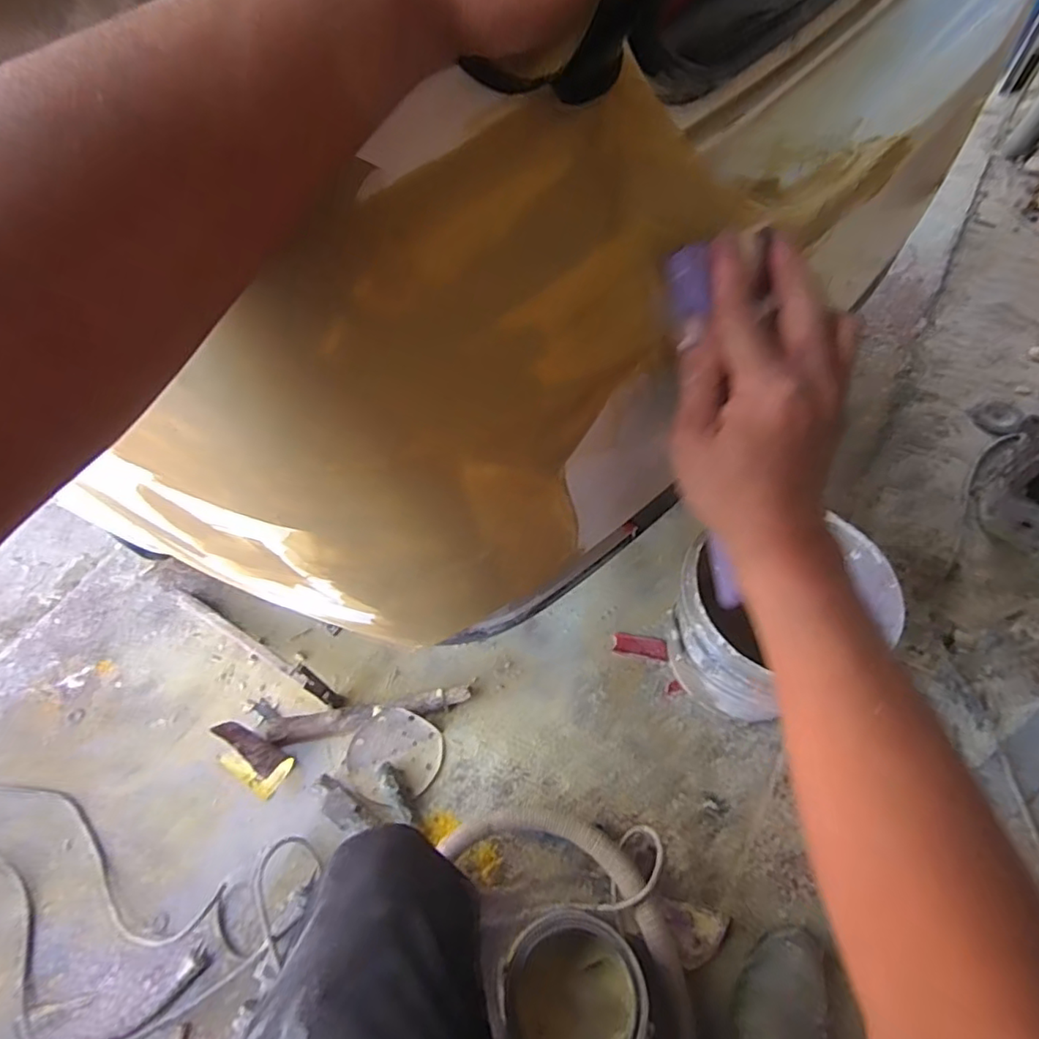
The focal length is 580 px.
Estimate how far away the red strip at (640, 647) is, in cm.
96.8
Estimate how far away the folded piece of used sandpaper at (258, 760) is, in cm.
88.0
